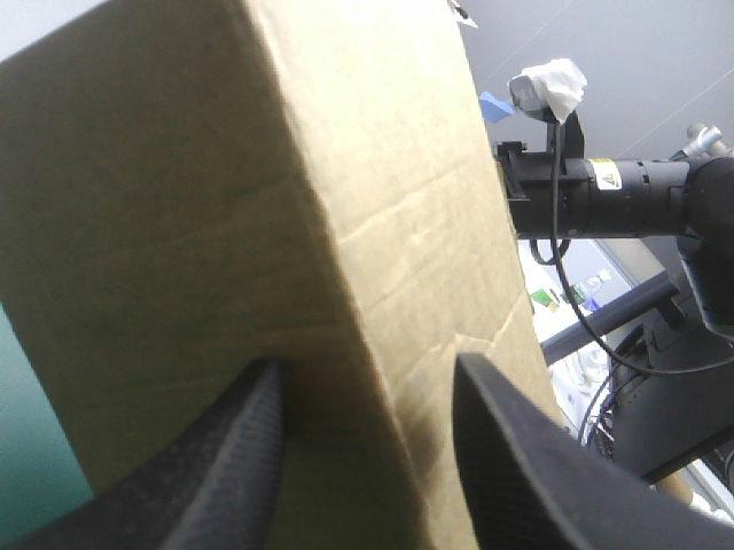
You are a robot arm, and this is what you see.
Operator: To point the jaws dead-on at the box @ (229, 205), how much should they move horizontally and vertically in the gripper's frame? In cm, please. Tell me briefly.
Robot: Move 2.7 centimetres to the left and 4.1 centimetres up.
